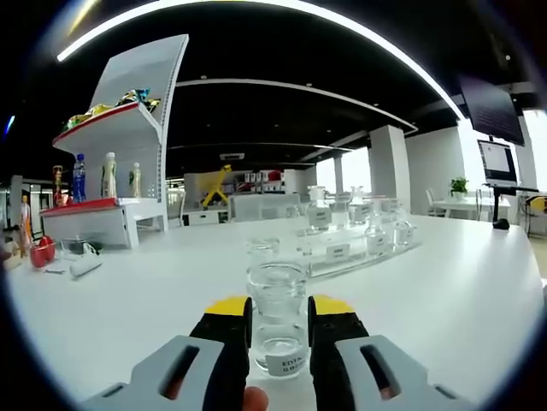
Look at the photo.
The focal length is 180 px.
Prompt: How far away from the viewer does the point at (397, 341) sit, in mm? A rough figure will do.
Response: About 110 millimetres.

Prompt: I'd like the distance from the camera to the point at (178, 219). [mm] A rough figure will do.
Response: About 1780 millimetres.

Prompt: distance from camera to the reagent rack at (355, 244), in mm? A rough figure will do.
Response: About 315 millimetres.

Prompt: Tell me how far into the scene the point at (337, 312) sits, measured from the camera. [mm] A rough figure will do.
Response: About 79 millimetres.

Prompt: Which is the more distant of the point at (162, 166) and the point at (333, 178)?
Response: The point at (333, 178).

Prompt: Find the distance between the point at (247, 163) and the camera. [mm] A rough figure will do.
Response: About 5709 millimetres.

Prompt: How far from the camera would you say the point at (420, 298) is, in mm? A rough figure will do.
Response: About 165 millimetres.

